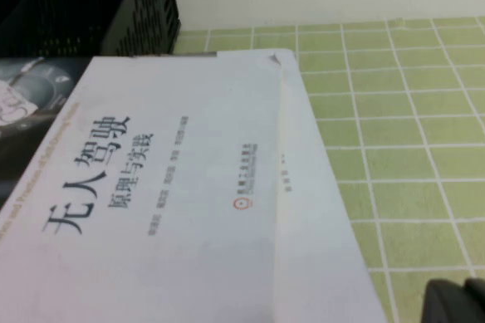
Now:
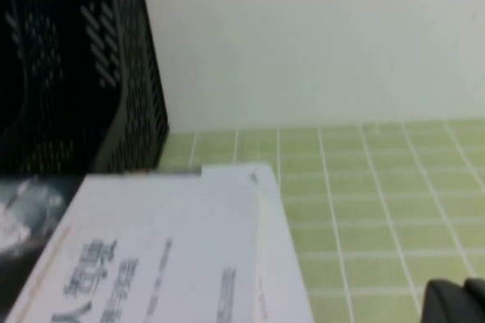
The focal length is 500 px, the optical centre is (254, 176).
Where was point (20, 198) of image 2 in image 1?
[25, 77]
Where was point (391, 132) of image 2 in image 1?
[419, 26]
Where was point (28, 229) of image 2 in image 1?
[35, 105]
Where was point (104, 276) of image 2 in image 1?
[117, 148]
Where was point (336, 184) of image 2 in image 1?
[359, 80]
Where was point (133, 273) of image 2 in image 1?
[148, 146]
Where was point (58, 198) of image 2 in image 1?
[65, 77]
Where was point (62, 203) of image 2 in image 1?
[70, 82]
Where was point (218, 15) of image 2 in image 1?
out of view
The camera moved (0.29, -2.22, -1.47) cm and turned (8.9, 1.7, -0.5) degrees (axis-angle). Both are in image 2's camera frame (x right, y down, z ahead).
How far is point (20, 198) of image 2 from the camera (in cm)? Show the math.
Match in image 1: (25, 77)
Lens distortion: small
Corrected for the turn = (25, 77) rotated by (-8.9, -1.7, 0.5) degrees = (12, 153)
Shift in y = 153 − 198 = -45 px
Pixels from centre = 153 − 176 = -23 px
Depth = (focal length × move down − pixels from centre × move ahead) ÷ shift = (500 × (-2.22) − (-23) × (-1.47)) ÷ (-45) = (-1110 − 33.81) ÷ (-45) = -1143.81 ÷ (-45) = 25.4 cm
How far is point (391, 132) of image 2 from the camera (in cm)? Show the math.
Match in image 1: (419, 26)
Lens distortion: small
Corrected for the turn = (419, 26) rotated by (-8.9, -1.7, 0.5) degrees = (398, 110)
Shift in y = 110 − 132 = -22 px
Pixels from centre = 110 − 176 = -66 px
Depth = (focal length × move down − pixels from centre × move ahead) ÷ shift = (500 × (-2.22) − (-66) × (-1.47)) ÷ (-22) = (-1110 − 97.02) ÷ (-22) = -1207.02 ÷ (-22) = 54.9 cm
